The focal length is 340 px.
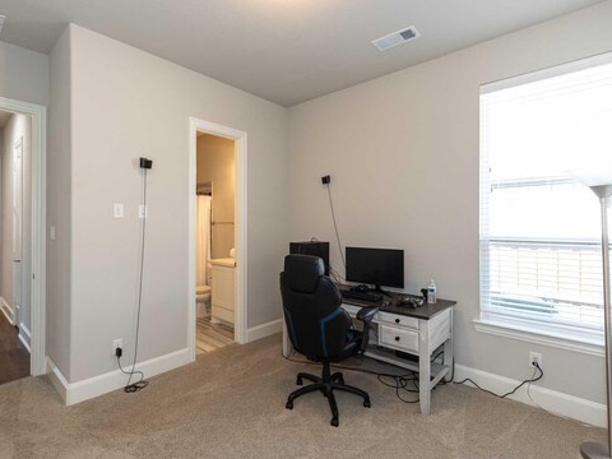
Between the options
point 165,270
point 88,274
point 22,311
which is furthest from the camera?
point 22,311

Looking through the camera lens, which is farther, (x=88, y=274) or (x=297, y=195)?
(x=297, y=195)

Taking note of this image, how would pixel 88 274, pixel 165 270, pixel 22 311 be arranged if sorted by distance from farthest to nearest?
pixel 22 311 → pixel 165 270 → pixel 88 274

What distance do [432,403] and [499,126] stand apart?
2175 millimetres

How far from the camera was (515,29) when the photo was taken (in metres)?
2.70

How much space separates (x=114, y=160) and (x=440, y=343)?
116 inches

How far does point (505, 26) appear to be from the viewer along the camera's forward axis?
8.67 feet

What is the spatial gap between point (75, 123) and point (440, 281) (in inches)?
125

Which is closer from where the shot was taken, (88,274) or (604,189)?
(604,189)

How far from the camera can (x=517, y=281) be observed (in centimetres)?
277

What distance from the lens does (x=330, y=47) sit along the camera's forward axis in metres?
2.83

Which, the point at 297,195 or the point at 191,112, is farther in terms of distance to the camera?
the point at 297,195

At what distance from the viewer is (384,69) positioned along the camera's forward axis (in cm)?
325

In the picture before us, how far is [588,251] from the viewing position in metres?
2.49

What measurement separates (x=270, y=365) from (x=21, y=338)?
118 inches

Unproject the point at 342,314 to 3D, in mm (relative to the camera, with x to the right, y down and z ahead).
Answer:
(231, 570, 2330)

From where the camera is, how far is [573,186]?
255 cm

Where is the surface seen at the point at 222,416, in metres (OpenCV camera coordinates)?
(-0.58, 1.27, 2.28)

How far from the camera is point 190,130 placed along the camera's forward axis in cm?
314

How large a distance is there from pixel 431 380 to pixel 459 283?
0.82 metres

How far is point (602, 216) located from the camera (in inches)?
81.5

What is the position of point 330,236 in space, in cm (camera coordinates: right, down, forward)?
(25, 8, 382)

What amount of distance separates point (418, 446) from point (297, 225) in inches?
101
